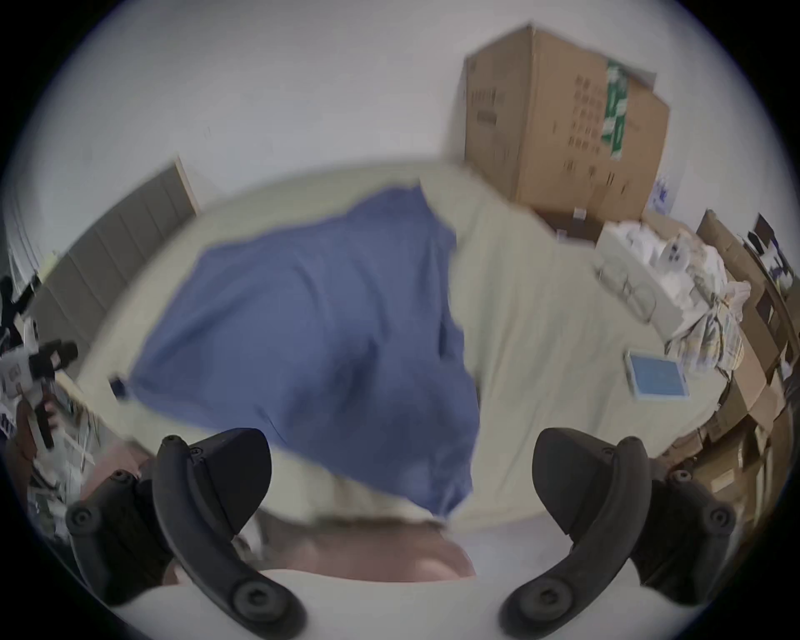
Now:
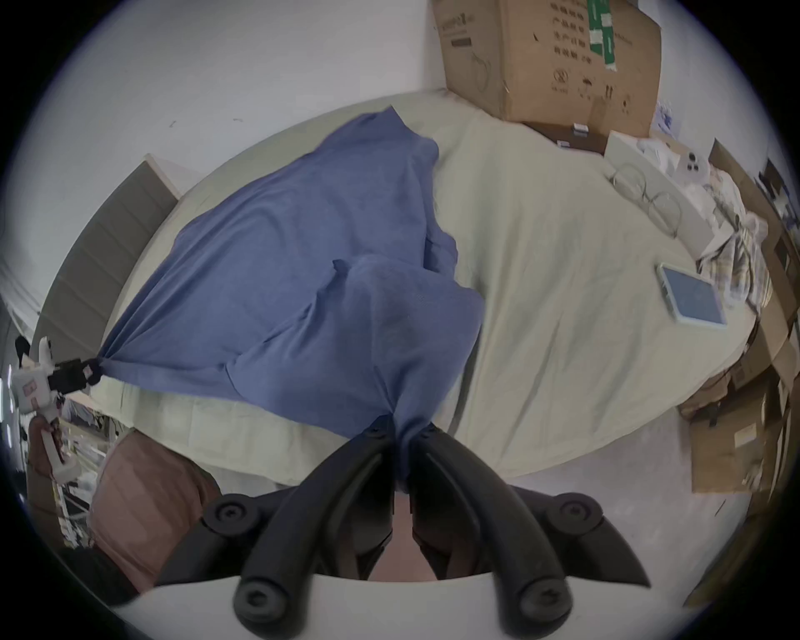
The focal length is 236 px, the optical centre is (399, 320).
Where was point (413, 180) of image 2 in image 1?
[435, 269]
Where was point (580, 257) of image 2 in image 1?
[560, 348]
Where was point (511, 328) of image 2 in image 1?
[500, 404]
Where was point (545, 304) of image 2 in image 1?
[527, 387]
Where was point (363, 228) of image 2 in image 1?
[393, 309]
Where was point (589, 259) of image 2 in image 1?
[567, 350]
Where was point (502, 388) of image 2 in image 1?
[489, 448]
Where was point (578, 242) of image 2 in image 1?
[560, 335]
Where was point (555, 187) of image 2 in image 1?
[549, 283]
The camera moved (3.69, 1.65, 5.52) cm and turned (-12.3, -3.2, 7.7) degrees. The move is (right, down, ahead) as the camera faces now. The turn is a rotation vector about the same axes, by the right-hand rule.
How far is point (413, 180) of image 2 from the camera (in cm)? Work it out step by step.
In image 1: (435, 269)
Lens distortion: too large to triangulate
Estimated depth ≈ 24.1 cm
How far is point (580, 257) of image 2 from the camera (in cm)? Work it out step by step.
In image 1: (560, 348)
Lens distortion: too large to triangulate
Estimated depth ≈ 18.1 cm
